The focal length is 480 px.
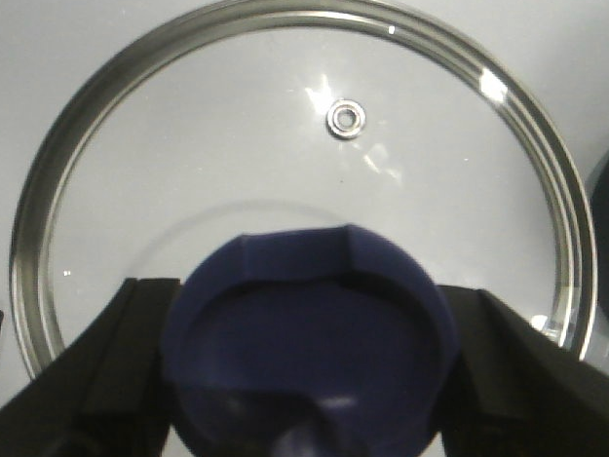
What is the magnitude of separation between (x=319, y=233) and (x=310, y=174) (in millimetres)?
183

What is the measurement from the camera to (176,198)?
0.259 metres

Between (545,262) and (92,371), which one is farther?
(545,262)

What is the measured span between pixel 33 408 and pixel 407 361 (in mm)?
59

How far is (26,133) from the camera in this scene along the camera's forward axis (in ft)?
0.807

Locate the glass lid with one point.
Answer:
(285, 142)

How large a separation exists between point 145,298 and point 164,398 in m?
0.022

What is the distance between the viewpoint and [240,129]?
0.256 metres

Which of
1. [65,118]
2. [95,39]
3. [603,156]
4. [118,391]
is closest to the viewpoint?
[118,391]

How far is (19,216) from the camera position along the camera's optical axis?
15.6cm

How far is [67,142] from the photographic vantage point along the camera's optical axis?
157 mm

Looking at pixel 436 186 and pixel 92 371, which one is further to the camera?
pixel 436 186

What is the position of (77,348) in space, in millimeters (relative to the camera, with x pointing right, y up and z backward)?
(-39, -21, -85)

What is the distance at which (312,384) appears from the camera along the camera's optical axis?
82mm

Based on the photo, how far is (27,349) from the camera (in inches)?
6.25

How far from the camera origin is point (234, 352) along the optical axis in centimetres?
8.0

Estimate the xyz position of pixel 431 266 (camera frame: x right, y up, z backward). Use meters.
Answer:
(0.071, -0.021, -0.268)

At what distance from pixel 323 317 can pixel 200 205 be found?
192mm
